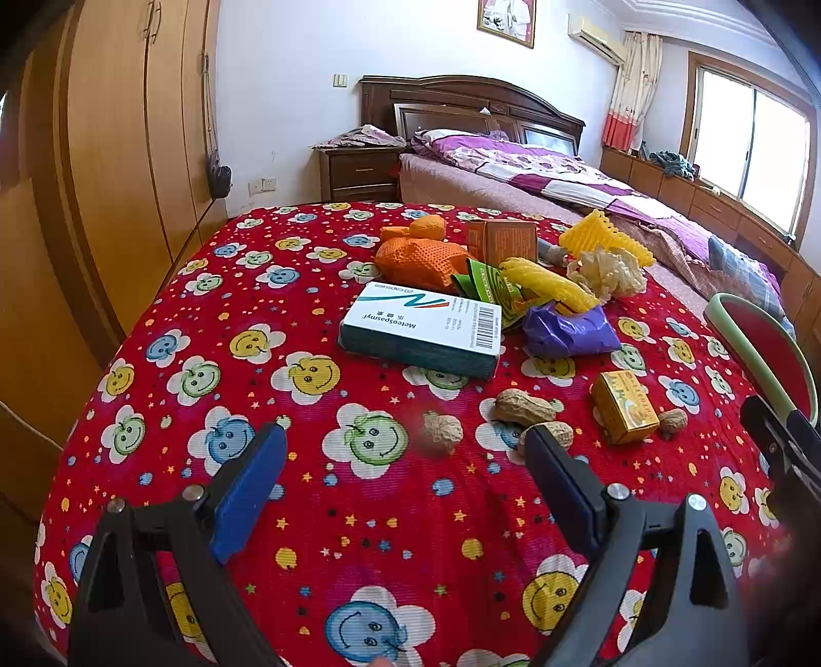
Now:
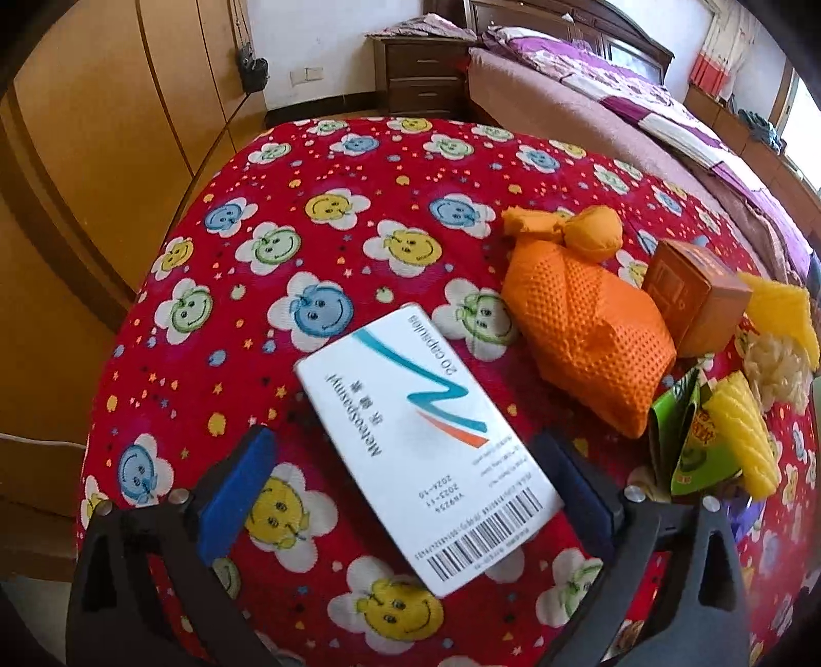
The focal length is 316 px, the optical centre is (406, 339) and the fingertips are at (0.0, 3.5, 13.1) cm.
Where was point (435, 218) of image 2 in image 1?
[345, 243]
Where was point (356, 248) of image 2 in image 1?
[303, 256]
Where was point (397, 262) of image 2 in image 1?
[323, 259]
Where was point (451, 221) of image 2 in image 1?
[353, 244]
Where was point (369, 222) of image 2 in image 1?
[309, 247]
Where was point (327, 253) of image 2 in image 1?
[287, 259]
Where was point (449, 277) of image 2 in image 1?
[349, 261]
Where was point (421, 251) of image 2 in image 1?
[336, 254]
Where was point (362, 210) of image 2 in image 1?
[306, 243]
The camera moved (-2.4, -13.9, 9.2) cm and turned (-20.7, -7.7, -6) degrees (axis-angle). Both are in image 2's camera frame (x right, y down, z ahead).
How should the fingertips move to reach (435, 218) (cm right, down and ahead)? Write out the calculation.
Same point in image 1: (345, 243)
Lens distortion: small
Without the rotation = (345, 243) rotated by (20.7, 7.7, 6) degrees = (400, 94)
Disparity in y = 94 - 218 = -124 px
Pixels from centre = 94 - 339 = -245 px
Depth = (focal length · move down - pixels from centre · move ahead) / disparity = (316 · (-13.9) - (-245) · 9.2) / (-124) = (-4392.4 - (-2254)) / (-124) = -2138.4 / (-124) = 17.2 cm
Right of the camera ≈ 1.7 cm
Down from the camera ≈ -7.0 cm
Offset = (right, down, depth) - fingertips = (1.7, -7.0, 17.2) - (0.0, 3.5, 13.1) = (1.7, -10.5, 4.1) cm
Between the fingers? no
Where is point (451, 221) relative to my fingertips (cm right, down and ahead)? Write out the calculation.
Same point in image 1: (353, 244)
Lens distortion: small
Without the rotation = (353, 244) rotated by (20.7, 7.7, 6) degrees = (409, 95)
Disparity in y = 95 - 221 = -126 px
Pixels from centre = 95 - 339 = -244 px
Depth = (focal length · move down - pixels from centre · move ahead) / disparity = (316 · (-13.9) - (-244) · 9.2) / (-126) = (-4392.4 - (-2244.8)) / (-126) = -2147.6 / (-126) = 17.0 cm
Right of the camera ≈ 2.5 cm
Down from the camera ≈ -6.8 cm
Offset = (right, down, depth) - fingertips = (2.5, -6.8, 17.0) - (0.0, 3.5, 13.1) = (2.5, -10.3, 3.9) cm
Between the fingers? no
